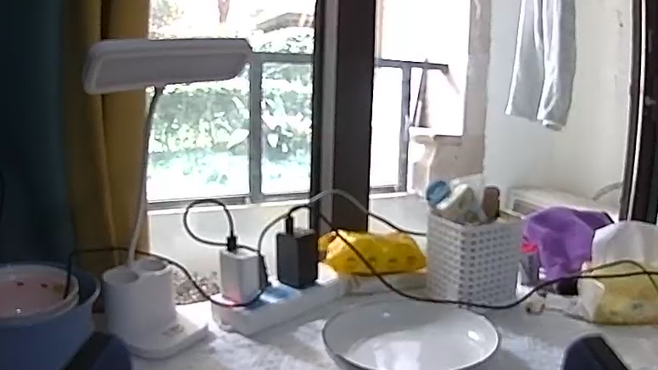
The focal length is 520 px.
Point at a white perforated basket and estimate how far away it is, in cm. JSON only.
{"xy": [471, 260], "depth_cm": 59.0}
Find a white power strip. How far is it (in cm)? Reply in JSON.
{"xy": [282, 302], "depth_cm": 59.0}
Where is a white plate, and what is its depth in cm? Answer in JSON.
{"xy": [390, 344], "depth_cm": 52.8}
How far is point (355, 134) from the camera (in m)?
0.736
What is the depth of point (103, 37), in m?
0.469
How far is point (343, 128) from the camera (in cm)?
72.6
